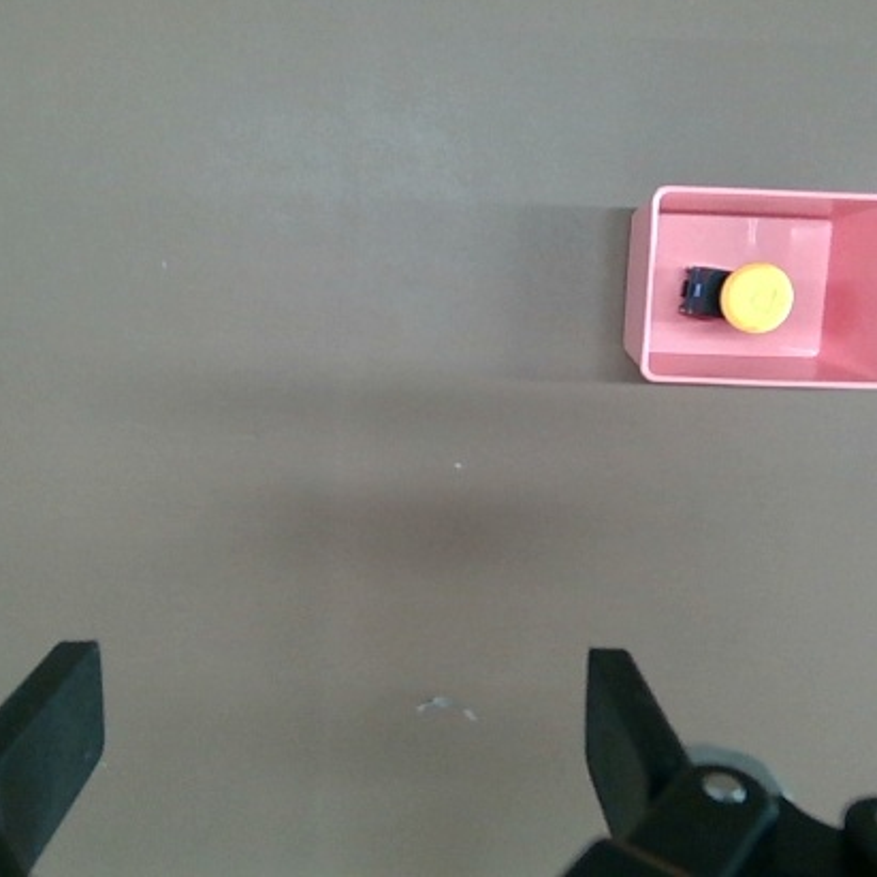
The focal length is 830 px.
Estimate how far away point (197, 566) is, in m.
0.555
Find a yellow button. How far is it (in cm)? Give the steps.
Pixel: (758, 291)
Edges: (722, 298), (792, 298)
Span in the image = 792 - 722 = 70 px
Physical span ≈ 3.8 cm
Depth = focal length × physical span / span in the image = 830 × 3.8 / 70 = 45.1 cm
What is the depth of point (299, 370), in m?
0.537
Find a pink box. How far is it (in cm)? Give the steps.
Pixel: (839, 246)
Edges: (763, 384), (770, 190)
Span in the image = √((770 - 763)² + (384 - 190)²) = 194 px
Physical span ≈ 11.3 cm
Depth = focal length × physical span / span in the image = 830 × 11.3 / 194 = 48.3 cm
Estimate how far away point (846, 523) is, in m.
0.550
